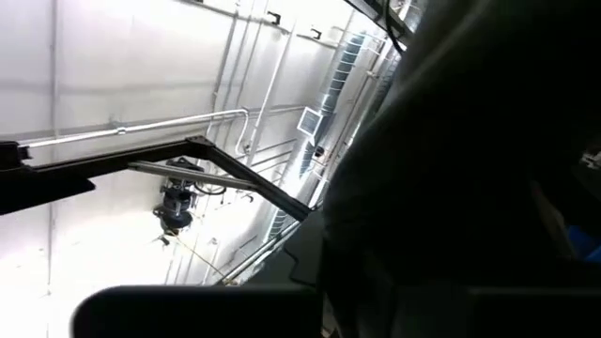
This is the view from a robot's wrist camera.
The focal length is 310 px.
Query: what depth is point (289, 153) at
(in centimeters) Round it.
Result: 472 cm.
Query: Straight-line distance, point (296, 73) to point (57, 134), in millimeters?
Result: 2553 mm.
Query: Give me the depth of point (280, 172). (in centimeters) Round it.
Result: 479 cm.
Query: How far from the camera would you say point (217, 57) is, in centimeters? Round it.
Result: 259 cm.
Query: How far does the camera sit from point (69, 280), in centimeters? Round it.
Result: 248 cm.
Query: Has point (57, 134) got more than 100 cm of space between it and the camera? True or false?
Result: True.
